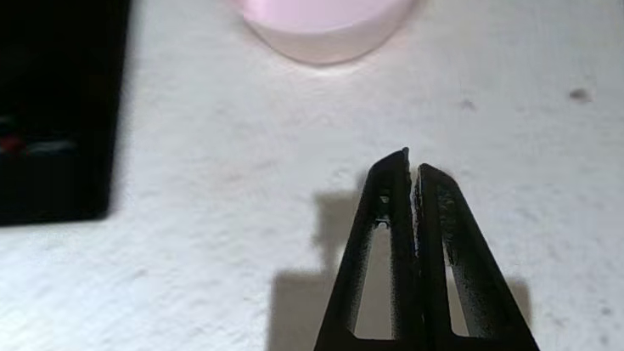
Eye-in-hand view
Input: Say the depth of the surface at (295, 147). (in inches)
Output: 11.6 inches
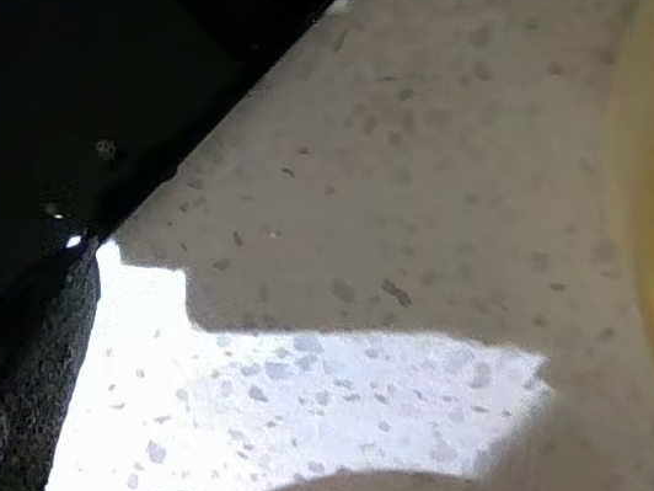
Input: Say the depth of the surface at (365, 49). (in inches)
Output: 5.3 inches
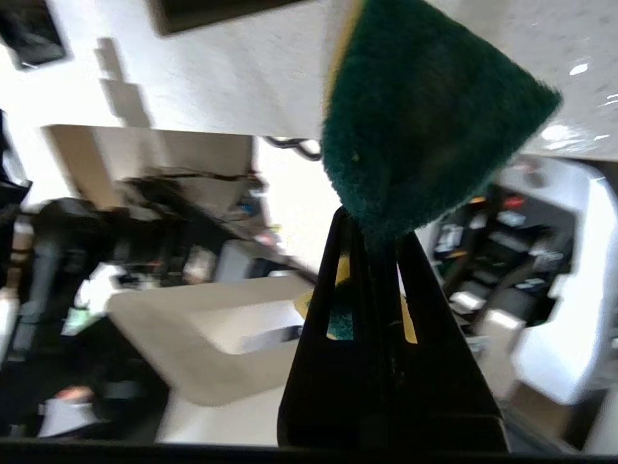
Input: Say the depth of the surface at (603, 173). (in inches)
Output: 29.6 inches
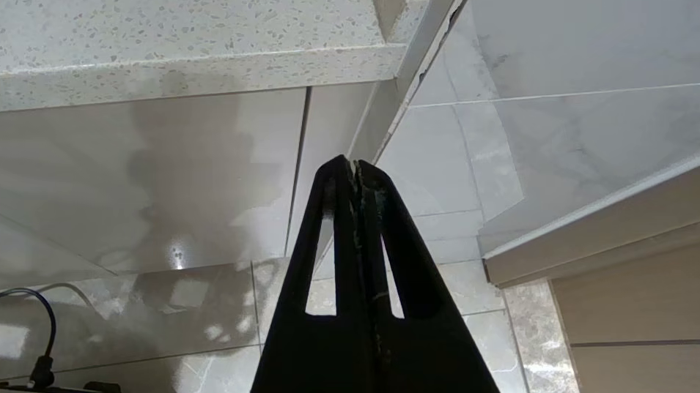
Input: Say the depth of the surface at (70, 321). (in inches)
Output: 39.8 inches
